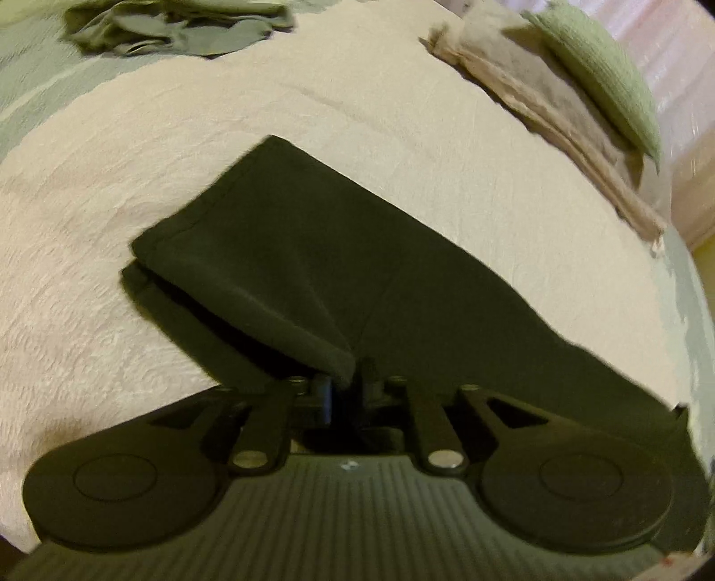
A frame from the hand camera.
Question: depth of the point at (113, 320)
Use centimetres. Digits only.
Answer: 14.2

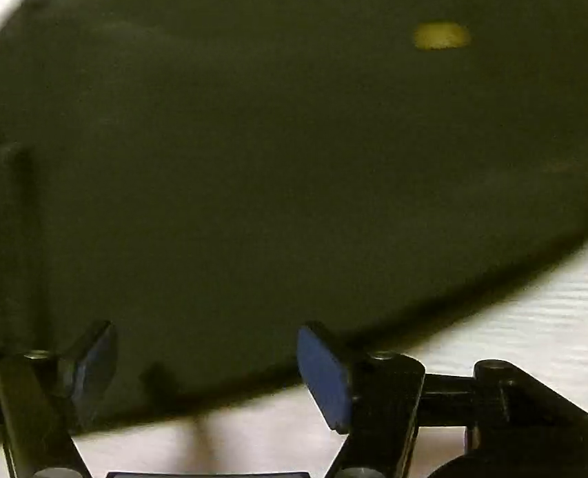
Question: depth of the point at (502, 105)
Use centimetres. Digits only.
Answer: 19.7

